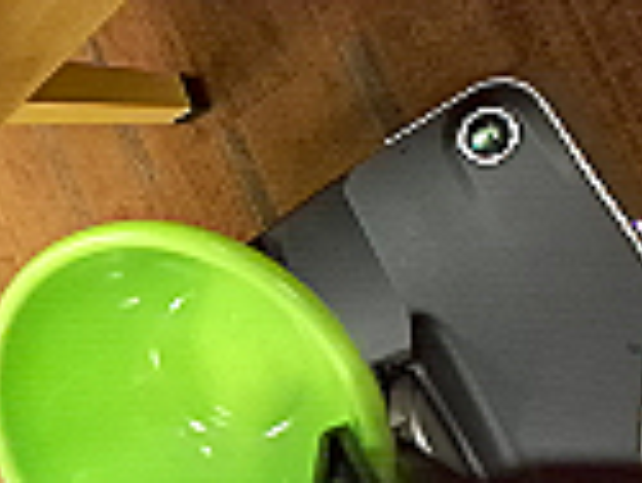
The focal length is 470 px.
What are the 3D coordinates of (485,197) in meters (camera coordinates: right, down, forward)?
(0.170, -0.045, 0.495)

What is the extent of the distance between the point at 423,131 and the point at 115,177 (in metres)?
0.932

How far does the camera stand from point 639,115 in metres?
0.664

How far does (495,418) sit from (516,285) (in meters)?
0.148

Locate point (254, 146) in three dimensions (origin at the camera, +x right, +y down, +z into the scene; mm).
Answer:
(-140, -199, 966)

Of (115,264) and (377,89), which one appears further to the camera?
(377,89)

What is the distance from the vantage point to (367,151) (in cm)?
84.9

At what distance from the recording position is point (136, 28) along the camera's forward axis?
105.9 centimetres

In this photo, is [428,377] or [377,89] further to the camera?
[377,89]

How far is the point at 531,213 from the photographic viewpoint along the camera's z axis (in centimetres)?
47.4

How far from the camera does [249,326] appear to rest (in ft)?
0.519

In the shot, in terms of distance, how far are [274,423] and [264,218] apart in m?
0.843

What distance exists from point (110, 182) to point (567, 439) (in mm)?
1134

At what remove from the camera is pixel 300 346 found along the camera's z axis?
0.151 m

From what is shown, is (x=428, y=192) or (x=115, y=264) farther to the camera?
(x=428, y=192)

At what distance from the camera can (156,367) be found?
0.165 m

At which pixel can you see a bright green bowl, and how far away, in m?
(172, 362), 0.166 m

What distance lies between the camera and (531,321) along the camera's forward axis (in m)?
0.487
